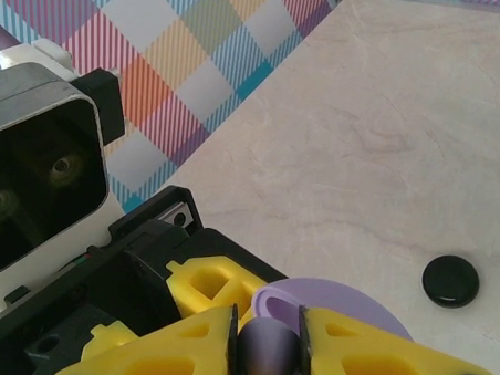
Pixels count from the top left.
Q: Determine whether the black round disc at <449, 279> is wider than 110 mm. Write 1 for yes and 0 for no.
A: 0
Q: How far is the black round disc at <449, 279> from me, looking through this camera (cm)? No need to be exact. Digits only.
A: 40
